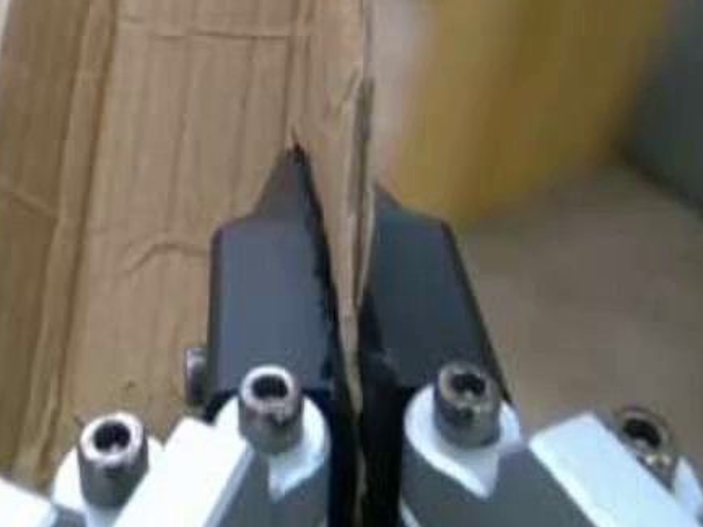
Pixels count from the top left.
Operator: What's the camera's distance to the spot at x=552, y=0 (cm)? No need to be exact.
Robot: 73 centimeters
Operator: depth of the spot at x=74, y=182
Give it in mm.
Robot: 162 millimeters
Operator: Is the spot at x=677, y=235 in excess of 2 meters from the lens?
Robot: Nope
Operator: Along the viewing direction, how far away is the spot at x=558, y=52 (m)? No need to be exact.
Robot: 0.77 meters
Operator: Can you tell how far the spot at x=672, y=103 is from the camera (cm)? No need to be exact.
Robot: 103 centimeters
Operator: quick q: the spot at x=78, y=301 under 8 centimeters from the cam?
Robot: Nope
